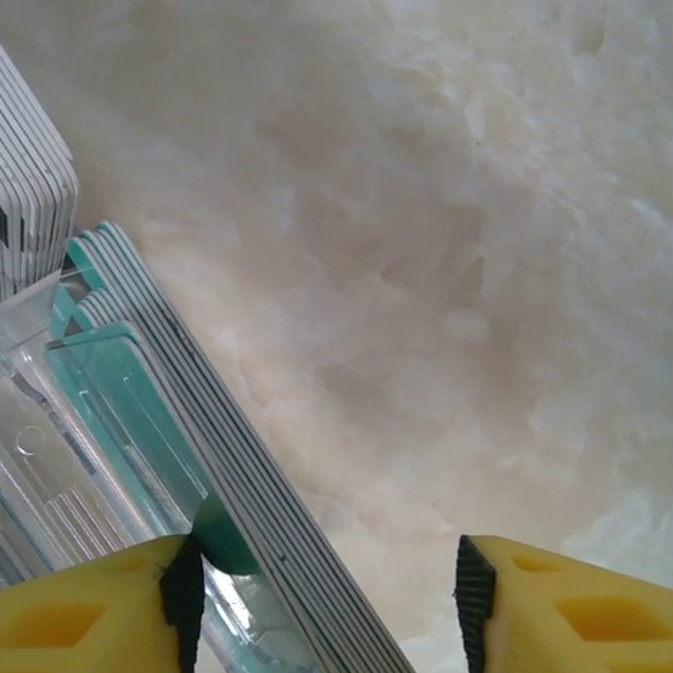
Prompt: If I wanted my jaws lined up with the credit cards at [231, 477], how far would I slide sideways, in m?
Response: left 0.014 metres

